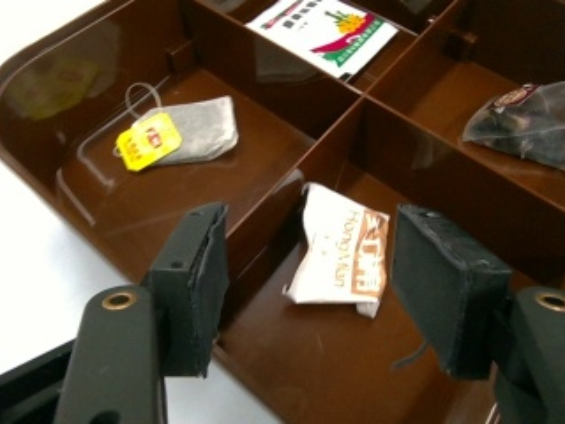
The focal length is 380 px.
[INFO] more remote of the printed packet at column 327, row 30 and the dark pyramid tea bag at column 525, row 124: The printed packet.
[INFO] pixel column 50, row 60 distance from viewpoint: 17 cm.
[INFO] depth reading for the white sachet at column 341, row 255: 17 cm.
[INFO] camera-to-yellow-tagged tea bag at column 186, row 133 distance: 21 cm.
